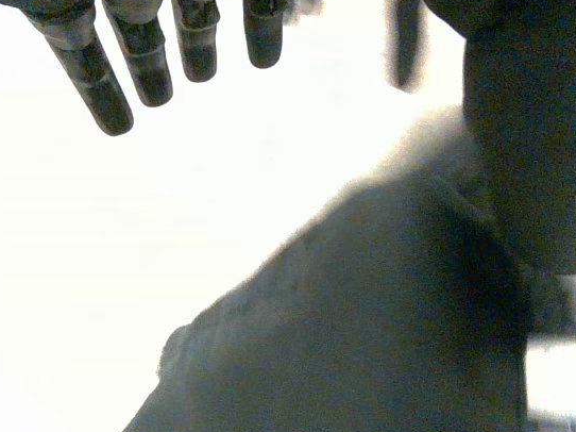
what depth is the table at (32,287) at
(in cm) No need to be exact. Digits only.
59
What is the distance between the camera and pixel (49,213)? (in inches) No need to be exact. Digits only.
24
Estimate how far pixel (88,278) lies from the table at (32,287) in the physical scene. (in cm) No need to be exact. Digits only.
8
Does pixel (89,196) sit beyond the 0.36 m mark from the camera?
Yes.
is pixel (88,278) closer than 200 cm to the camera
Yes.
